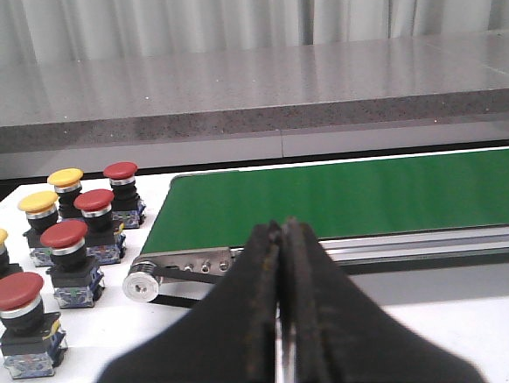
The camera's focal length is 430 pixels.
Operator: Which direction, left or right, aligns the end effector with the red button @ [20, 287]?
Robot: Left, I think.
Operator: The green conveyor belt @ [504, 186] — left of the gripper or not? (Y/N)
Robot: N
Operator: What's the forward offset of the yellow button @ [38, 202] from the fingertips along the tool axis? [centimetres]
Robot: Looks like 30.4 centimetres.
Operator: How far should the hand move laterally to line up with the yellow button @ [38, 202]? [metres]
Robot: I'd say 0.243 metres to the left.
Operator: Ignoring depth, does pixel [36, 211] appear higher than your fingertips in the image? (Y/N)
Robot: Y.
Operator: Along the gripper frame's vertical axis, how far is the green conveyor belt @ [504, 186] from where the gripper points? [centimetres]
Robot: You'd move 10.3 centimetres down.
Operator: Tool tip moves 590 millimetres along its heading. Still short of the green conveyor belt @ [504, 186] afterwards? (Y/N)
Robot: N
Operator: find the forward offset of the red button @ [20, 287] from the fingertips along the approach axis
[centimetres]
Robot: Roughly 16.8 centimetres ahead of the tips.
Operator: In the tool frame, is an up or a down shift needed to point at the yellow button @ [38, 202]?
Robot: It's down in the gripper's frame.
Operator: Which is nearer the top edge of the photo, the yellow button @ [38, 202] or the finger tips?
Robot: The yellow button @ [38, 202] is nearer the top of the photo than the finger tips.
